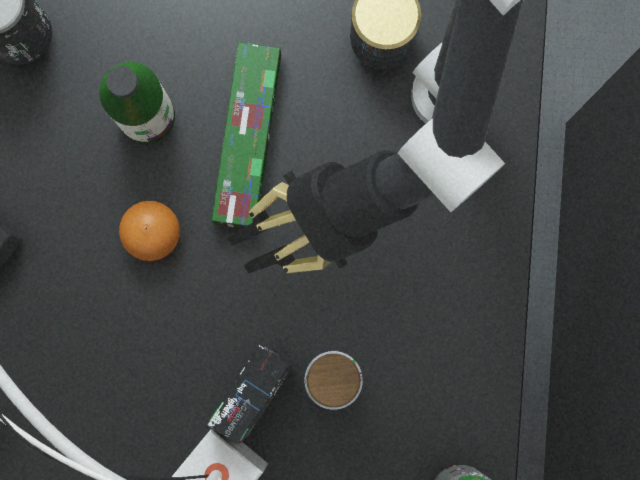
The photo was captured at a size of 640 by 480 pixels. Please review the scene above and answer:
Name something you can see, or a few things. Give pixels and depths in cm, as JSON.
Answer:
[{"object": "bottle", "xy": [137, 102], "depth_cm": 142.6}]

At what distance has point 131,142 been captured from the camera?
1.587m

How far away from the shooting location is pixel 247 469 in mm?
1420

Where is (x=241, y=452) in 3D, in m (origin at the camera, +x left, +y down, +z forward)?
(0.081, 0.218, 1.443)

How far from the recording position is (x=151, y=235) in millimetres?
1517

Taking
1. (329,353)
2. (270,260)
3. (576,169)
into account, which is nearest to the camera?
(270,260)

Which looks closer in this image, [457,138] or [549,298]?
[457,138]

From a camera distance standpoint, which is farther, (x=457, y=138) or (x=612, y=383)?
(x=612, y=383)

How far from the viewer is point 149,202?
1.536 m

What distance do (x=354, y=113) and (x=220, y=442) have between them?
41.1 centimetres

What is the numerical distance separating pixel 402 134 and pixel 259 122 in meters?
0.165

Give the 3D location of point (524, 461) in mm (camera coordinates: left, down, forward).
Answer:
(-355, 385, 2439)

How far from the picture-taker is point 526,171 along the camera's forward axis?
1.581m

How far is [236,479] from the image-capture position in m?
1.419

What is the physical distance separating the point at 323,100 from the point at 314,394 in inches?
13.82

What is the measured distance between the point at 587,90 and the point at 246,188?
1125mm

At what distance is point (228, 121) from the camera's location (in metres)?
1.549

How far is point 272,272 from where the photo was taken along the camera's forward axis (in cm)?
157.3
